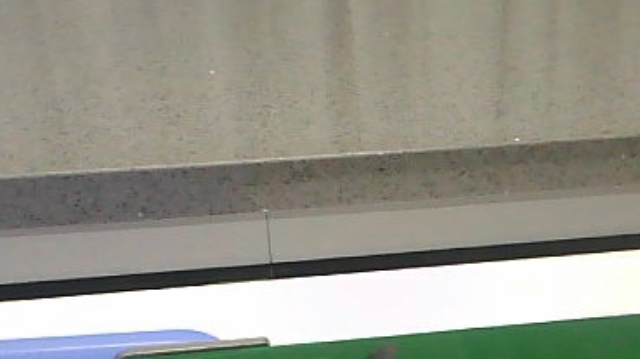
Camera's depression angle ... 26 degrees
